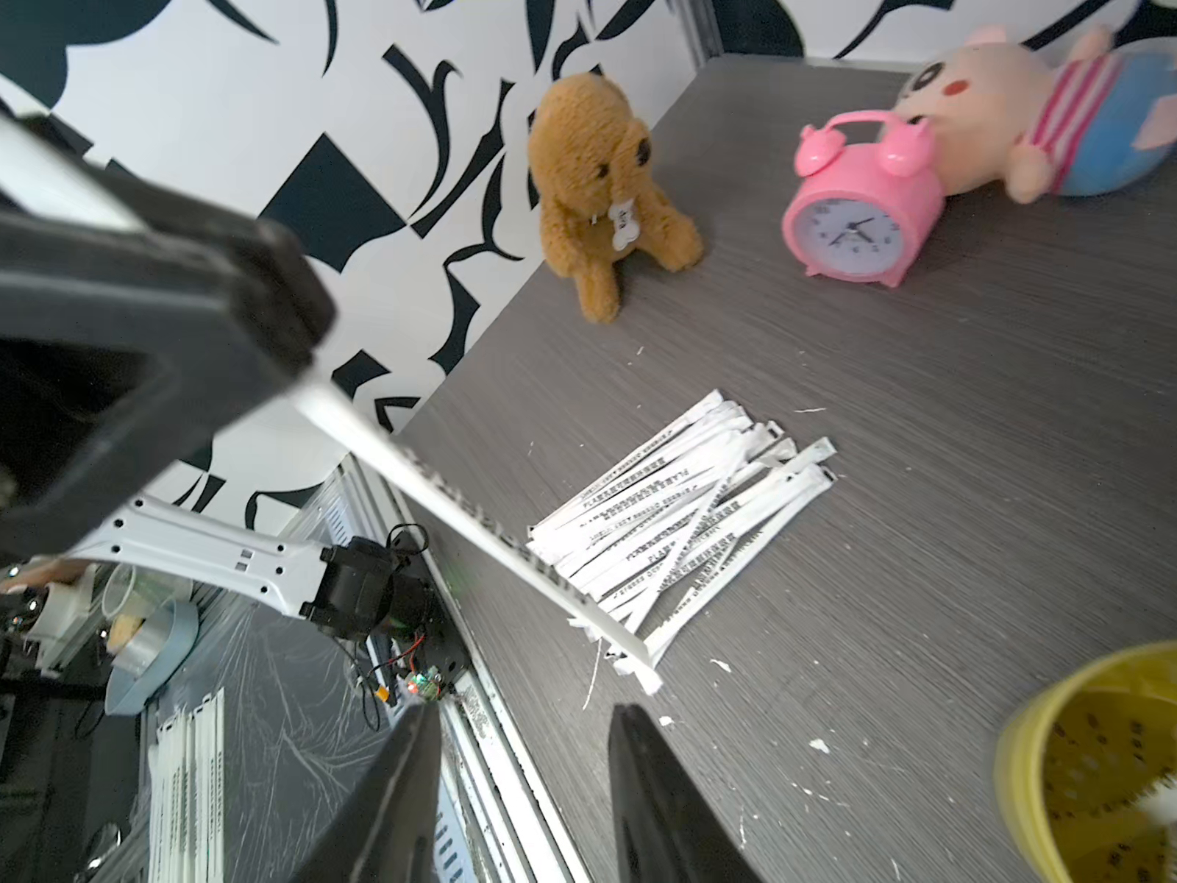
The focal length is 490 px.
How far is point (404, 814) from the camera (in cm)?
6.7
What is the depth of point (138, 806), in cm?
73.4
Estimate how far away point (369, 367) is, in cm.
73.7
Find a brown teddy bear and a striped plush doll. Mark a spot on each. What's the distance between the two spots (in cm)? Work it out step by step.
Brown teddy bear: pixel (605, 210), depth ≈ 48.9 cm
Striped plush doll: pixel (1070, 130), depth ≈ 33.4 cm
Gap across the image ≈ 29.3 cm
Depth gap = 48.9 - 33.4 = 15.5 cm
Straight-line distance = √(gap across the image² + depth gap²) = √(29.3² + 15.5²) = 33.1 cm
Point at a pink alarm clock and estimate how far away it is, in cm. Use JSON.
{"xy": [869, 200], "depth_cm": 36.5}
